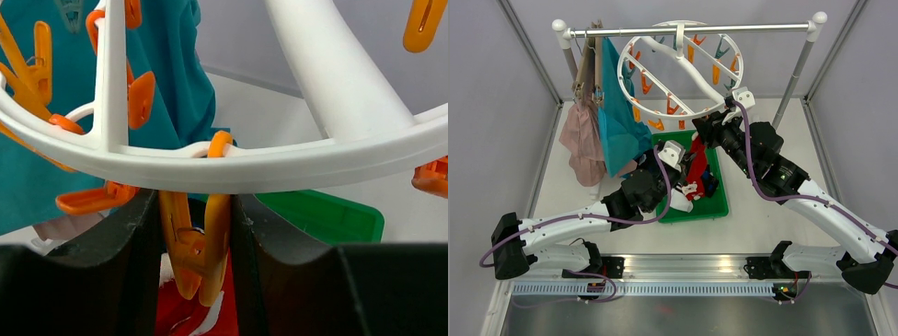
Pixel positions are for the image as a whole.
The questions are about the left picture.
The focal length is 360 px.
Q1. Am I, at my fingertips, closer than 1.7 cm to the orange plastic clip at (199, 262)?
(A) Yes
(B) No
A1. B

